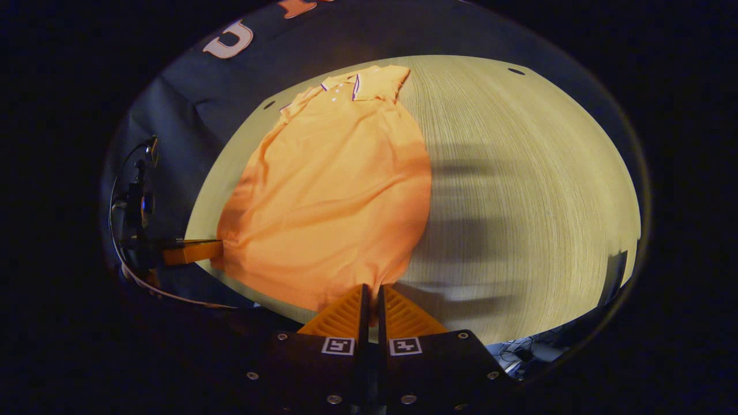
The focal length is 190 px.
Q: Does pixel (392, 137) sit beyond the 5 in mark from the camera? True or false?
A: true
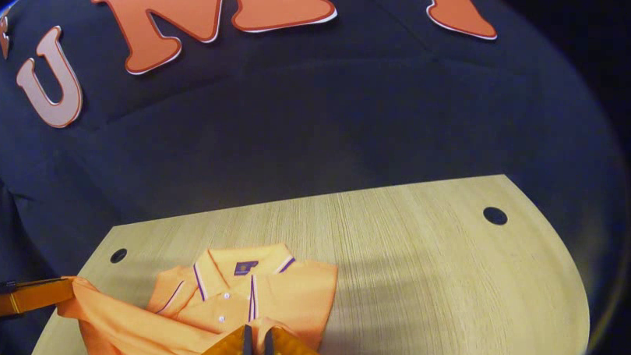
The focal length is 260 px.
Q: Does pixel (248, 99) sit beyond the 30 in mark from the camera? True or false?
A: false
